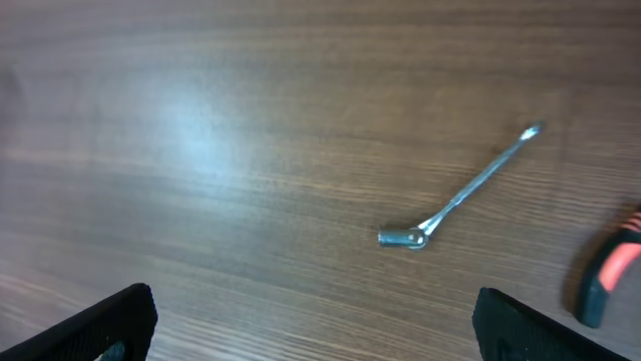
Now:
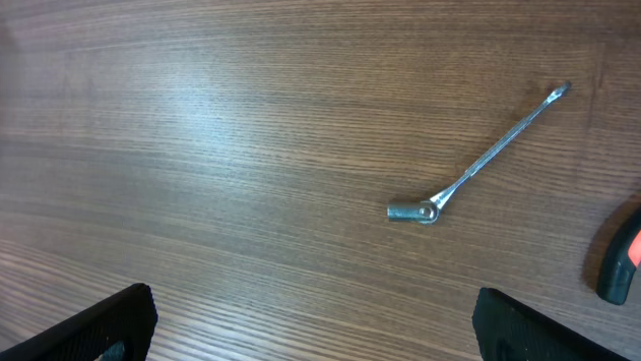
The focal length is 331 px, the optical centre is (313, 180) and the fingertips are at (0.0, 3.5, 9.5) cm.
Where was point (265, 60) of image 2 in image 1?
[265, 93]
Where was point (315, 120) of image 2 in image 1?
[311, 149]
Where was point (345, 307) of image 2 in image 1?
[338, 330]
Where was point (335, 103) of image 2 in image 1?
[330, 134]
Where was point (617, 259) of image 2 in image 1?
[591, 284]
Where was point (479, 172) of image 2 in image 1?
[464, 202]
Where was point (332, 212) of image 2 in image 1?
[326, 236]
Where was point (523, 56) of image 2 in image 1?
[502, 96]
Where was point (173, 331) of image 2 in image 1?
[166, 353]
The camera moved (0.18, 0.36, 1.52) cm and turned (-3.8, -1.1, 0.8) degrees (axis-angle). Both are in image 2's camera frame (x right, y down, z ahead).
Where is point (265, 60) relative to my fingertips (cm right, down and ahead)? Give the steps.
Match in image 1: (265, 93)
Lens distortion: small
With the camera's turn undone = (265, 93) rotated by (3.8, 1.1, -0.8) degrees = (269, 70)
Shift in y = 70 − 60 = 10 px
Pixels from centre = 70 − 180 = -110 px
Depth = (focal length × move down − pixels from centre × move ahead) ÷ shift = (331 × 0.36 − (-110) × 1.52) ÷ 10 = (119.16 − (-167.2)) ÷ 10 = 286.36 ÷ 10 = 28.6 cm
Right of the camera = (x − centre x) × depth ÷ focal length = (265 − 313) × 28.6 ÷ 331 = -4.1 cm
Down from the camera = (y − centre y) × depth ÷ focal length = (60 − 180) × 28.6 ÷ 331 = -10.4 cm
Offset = (right, down, depth) − fingertips = (-4.1, -10.4, 28.6) − (0.0, 3.5, 9.5) = (-4.1, -13.9, 19.1) cm
Would closing now pinch that exact spot? no
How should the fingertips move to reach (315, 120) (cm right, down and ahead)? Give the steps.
Match in image 1: (311, 149)
Lens distortion: small
With the camera's turn undone = (311, 149) rotated by (3.8, 1.1, -0.8) degrees = (317, 127)
Shift in y = 127 − 120 = 7 px, too small to triangulate
Depth by eye ≈ 26.9 cm
Right of the camera = (x − centre x) × depth ÷ focal length = (315 − 313) × 26.9 ÷ 331 = 0.2 cm
Down from the camera = (y − centre y) × depth ÷ focal length = (120 − 180) × 26.9 ÷ 331 = -4.9 cm
Offset = (right, down, depth) − fingertips = (0.2, -4.9, 26.9) − (0.0, 3.5, 9.5) = (0.2, -8.4, 17.4) cm
Would closing now pinch that exact spot? no
